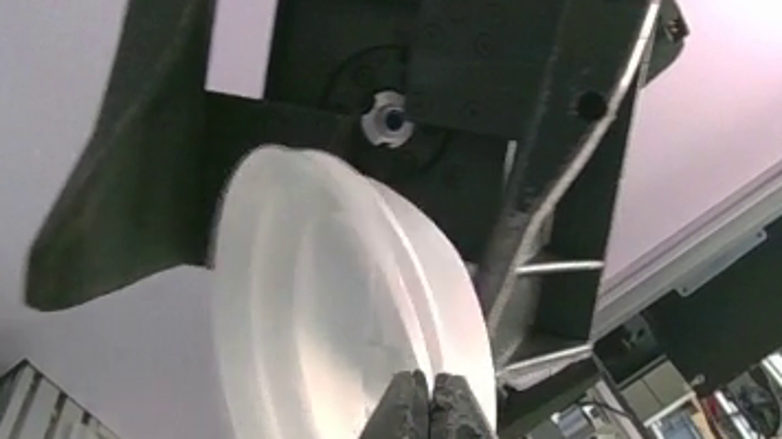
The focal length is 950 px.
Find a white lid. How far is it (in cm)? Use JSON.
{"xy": [348, 306], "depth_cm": 17.2}
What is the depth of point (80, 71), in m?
0.752
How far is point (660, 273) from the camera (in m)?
0.933
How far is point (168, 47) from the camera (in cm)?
23.4
